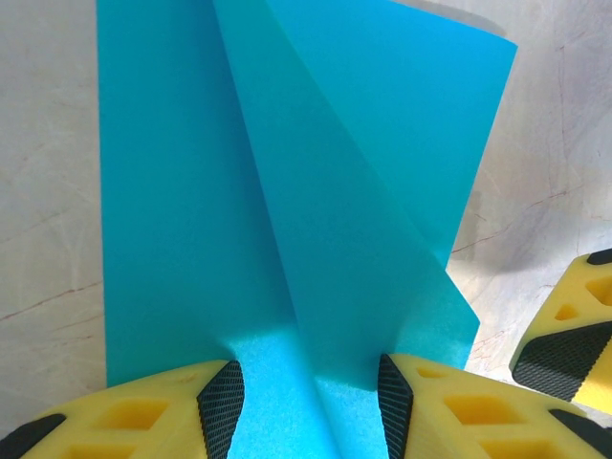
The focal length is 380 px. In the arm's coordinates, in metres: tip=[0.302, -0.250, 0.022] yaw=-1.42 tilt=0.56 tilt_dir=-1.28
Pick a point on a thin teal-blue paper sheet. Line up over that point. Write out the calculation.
Thin teal-blue paper sheet: at (183, 191)
Going straight down, the gripper lands at: (298, 367)
Gap right in the picture ~ -0.022 m
Gap up in the picture ~ 0.049 m
Picture right, in the arm's axes = (cos(yaw), sin(yaw)) = (cos(-1.42), sin(-1.42)) = (0.150, -0.989)
Picture up, in the arm's axes = (-sin(yaw), cos(yaw)) = (0.989, 0.150)
Move = gap right * picture right + gap up * picture up = -0.022 * (0.150, -0.989) + 0.049 * (0.989, 0.150) = (0.045, 0.029) m
Target = tip + move = (0.302, -0.250) + (0.045, 0.029) = (0.347, -0.221) m
Length of the move = sqrt(0.045**2 + 0.029**2) = 0.054 m
Already lined up (within 0.02 m)? 0.054 >= 0.02, so no
